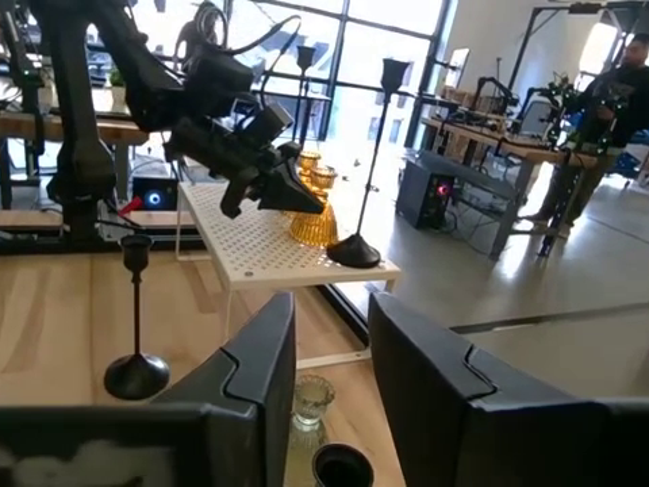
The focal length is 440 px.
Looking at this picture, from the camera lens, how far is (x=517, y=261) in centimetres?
345.7

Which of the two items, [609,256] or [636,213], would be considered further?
[636,213]

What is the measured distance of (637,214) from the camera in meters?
5.399

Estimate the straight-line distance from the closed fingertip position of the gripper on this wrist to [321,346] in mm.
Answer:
508

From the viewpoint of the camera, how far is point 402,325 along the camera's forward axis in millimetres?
86

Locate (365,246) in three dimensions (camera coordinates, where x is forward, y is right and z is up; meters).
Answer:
(0.547, 0.050, -0.004)

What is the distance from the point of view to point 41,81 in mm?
1465

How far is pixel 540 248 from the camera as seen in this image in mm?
3825

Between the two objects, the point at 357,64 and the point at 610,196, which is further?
the point at 610,196

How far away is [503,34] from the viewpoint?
4542 millimetres

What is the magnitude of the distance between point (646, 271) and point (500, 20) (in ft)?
8.983

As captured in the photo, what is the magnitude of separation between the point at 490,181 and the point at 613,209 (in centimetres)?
289.5

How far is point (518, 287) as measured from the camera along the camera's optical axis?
303.0 centimetres

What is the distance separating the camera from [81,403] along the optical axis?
43.4 cm

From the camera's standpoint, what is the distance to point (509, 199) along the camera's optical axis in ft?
10.972

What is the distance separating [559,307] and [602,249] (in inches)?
63.53

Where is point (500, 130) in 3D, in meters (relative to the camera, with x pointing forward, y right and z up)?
(3.621, 1.418, 0.912)

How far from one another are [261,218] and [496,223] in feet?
10.906

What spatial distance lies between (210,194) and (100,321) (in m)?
0.241

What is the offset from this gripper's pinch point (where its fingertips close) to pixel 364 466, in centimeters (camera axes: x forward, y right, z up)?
(12.5, 1.7, -10.0)

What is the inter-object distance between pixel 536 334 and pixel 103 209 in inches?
93.90

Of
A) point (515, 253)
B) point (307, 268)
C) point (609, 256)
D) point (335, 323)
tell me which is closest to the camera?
point (307, 268)

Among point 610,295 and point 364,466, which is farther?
point 610,295

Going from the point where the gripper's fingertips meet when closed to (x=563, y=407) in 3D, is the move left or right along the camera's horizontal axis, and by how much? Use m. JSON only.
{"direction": "right", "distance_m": 0.019}

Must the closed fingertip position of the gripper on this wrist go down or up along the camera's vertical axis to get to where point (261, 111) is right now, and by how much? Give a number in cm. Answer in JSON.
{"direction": "up", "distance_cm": 17.2}

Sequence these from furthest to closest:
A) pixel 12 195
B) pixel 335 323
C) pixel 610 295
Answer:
1. pixel 610 295
2. pixel 12 195
3. pixel 335 323

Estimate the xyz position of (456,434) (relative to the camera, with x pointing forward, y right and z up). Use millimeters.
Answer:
(64, 19, -27)
